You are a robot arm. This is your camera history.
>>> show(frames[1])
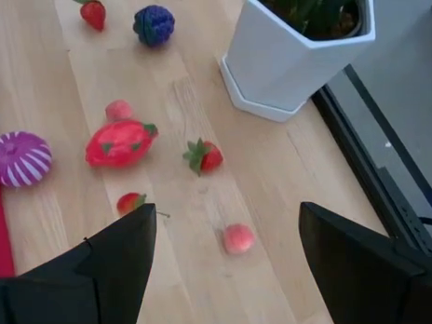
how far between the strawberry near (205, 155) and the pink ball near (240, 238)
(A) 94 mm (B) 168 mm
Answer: A
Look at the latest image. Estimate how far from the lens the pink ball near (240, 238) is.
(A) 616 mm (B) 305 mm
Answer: B
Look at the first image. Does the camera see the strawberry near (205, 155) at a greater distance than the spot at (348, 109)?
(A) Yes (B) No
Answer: B
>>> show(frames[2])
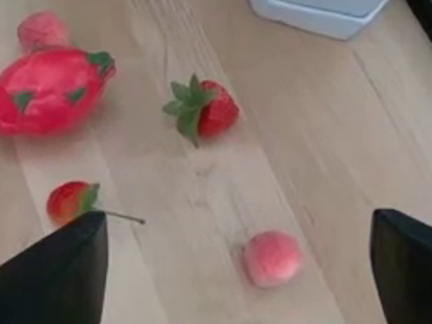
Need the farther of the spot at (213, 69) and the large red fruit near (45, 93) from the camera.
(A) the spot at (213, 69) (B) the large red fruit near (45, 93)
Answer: A
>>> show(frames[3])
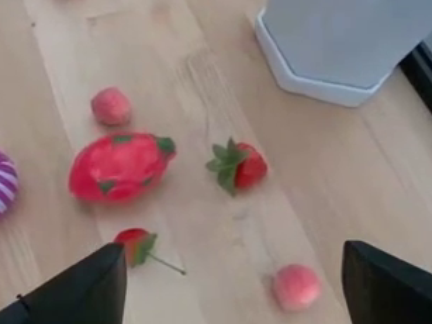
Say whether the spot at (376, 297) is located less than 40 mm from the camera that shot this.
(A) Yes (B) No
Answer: B
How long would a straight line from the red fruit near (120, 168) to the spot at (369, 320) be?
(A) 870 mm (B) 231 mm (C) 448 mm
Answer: B
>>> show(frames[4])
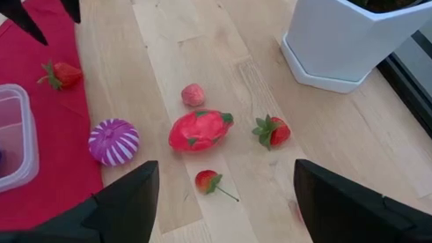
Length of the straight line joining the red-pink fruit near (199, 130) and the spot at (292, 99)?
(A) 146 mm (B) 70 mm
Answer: A
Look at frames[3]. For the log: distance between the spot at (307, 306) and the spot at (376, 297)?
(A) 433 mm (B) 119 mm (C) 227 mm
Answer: C
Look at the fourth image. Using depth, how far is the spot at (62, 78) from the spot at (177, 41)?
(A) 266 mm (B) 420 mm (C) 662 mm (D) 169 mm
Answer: D
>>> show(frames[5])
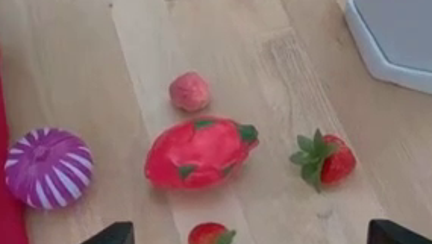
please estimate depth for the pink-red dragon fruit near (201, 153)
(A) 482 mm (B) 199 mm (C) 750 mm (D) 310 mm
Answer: D
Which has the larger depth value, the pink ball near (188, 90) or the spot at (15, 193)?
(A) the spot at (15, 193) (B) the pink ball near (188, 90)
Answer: B
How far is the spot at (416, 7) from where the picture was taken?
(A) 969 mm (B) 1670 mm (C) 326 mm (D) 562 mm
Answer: C
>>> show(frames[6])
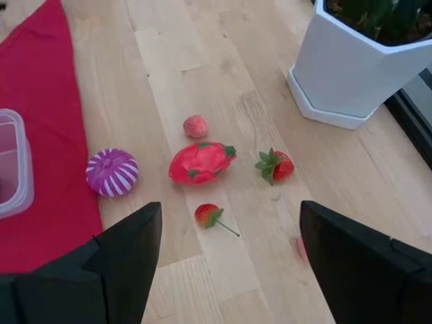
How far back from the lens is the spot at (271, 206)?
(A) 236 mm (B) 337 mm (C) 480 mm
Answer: B
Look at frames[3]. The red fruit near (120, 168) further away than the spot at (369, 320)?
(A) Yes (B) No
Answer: A
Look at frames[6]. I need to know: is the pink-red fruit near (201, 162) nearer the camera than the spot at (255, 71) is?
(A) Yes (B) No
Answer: A
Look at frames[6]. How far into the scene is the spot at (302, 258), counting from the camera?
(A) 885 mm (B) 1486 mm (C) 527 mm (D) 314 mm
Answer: D
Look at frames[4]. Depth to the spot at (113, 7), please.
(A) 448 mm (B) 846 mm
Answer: A
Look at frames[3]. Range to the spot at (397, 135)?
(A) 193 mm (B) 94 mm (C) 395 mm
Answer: C
